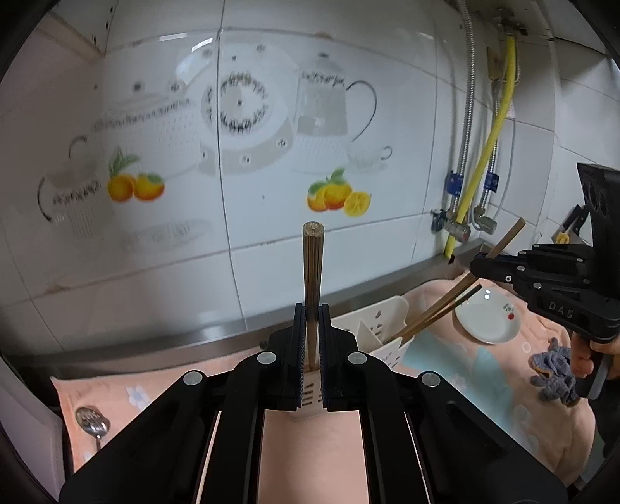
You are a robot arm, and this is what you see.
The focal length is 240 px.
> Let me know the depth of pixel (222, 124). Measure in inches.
7.8 in
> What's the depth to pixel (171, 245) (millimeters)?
230 mm
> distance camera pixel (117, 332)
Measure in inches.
9.1 in
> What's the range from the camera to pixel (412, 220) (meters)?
0.391 m
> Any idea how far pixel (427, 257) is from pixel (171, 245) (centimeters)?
46.8 cm
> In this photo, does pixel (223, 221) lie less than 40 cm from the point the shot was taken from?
yes
